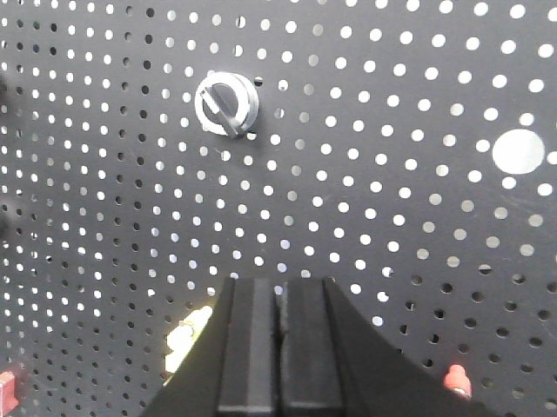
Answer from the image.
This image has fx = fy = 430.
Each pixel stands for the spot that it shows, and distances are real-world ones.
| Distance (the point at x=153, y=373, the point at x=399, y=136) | 10.1 in |
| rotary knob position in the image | x=225, y=103 |
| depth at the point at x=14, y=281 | 14.8 in |
